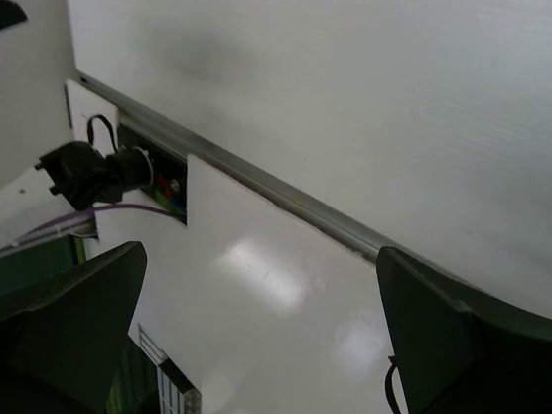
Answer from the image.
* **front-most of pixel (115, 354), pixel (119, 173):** pixel (115, 354)
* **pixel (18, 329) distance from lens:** 3.0 inches
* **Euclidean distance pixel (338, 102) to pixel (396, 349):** 10.6 inches
